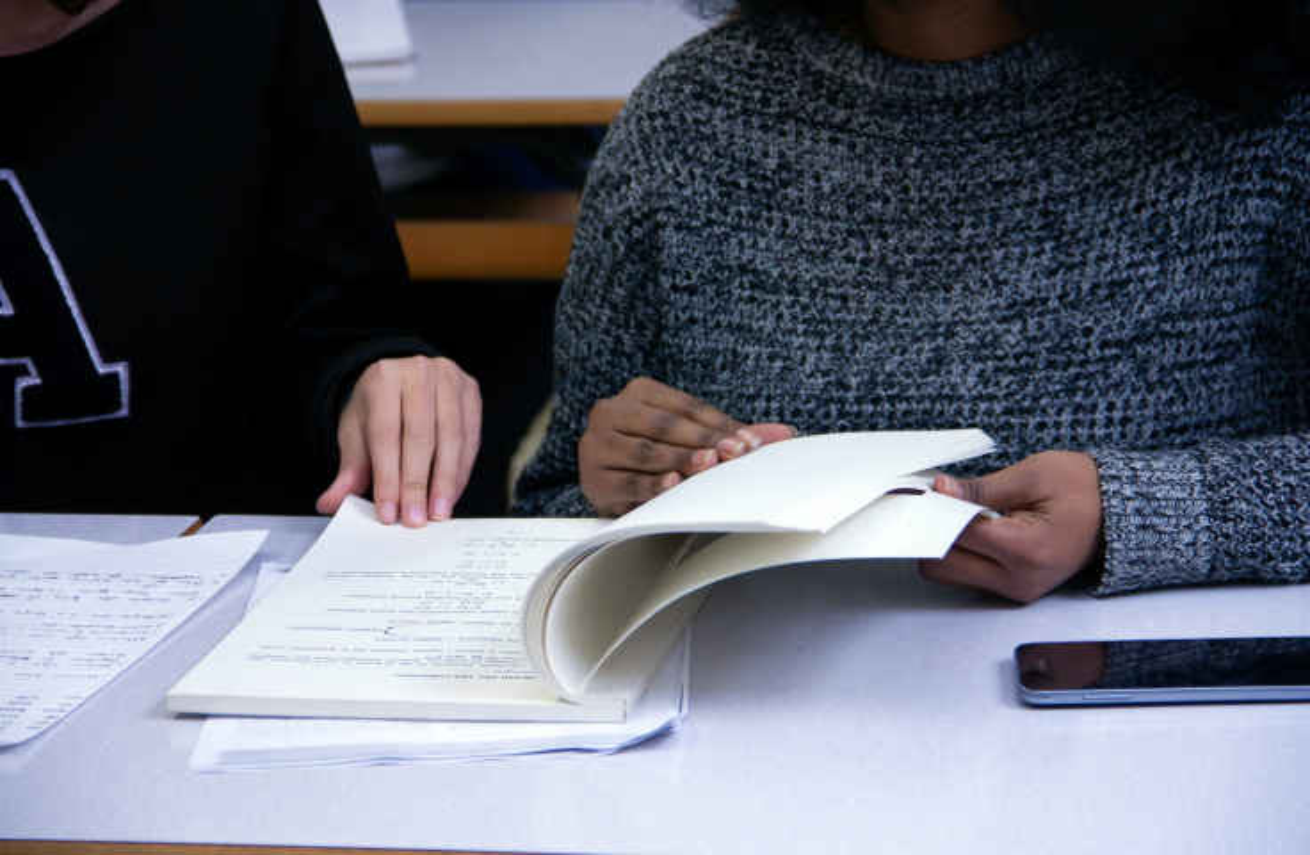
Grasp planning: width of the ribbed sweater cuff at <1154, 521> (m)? 0.068 meters
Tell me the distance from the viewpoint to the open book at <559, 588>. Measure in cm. Maybe 72.1 centimeters.
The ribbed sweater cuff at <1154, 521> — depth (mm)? Roughly 813 millimeters.
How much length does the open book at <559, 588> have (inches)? I make the open book at <559, 588> about 16.0 inches.
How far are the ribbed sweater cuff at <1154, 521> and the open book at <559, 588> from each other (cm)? It's about 31.4 centimeters.
